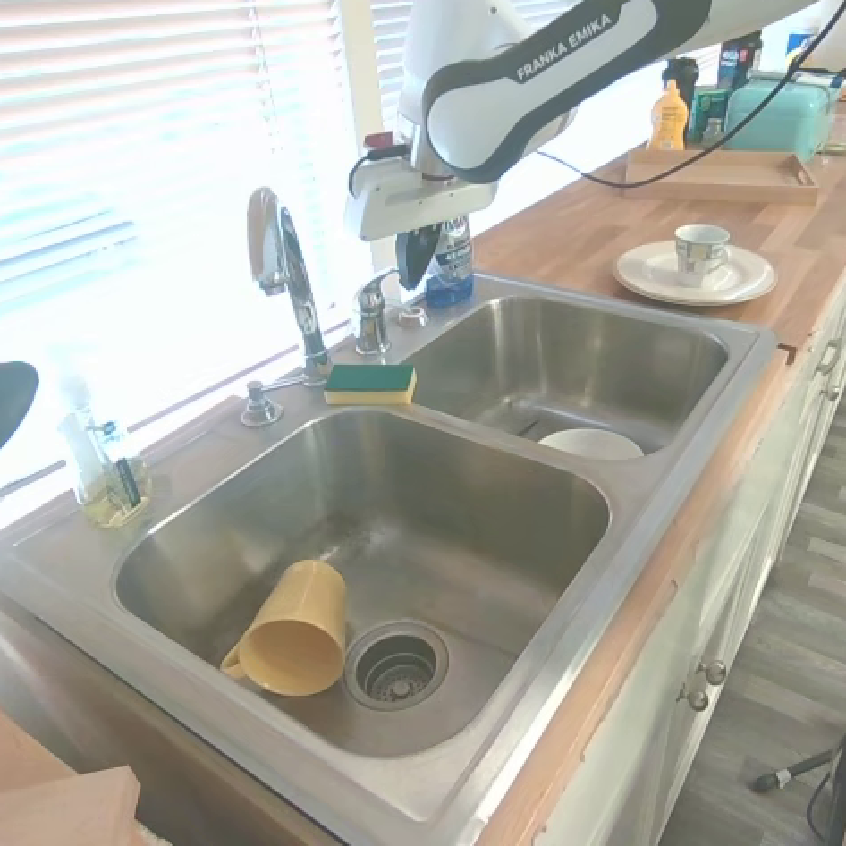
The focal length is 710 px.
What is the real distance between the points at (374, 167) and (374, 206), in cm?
3.9
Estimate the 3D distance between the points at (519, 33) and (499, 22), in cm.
2.0
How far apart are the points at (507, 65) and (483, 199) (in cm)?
28.8
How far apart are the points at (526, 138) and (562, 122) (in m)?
0.101
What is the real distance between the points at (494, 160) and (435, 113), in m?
0.062
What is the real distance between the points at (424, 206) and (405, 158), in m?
0.064
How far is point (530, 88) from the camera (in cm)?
55.6
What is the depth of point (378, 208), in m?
0.736
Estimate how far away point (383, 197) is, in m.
0.731
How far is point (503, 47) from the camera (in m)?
0.647
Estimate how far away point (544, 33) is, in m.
0.536
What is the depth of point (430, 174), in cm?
73.3
